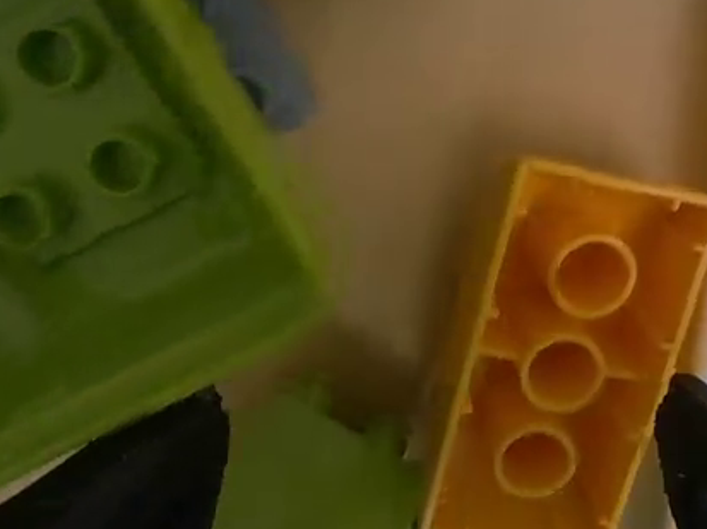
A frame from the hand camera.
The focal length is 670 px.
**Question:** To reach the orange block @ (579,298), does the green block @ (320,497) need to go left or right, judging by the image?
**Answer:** right

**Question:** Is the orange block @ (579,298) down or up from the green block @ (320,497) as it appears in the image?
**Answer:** up

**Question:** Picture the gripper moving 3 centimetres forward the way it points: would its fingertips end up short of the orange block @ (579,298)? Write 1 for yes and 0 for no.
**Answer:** 0

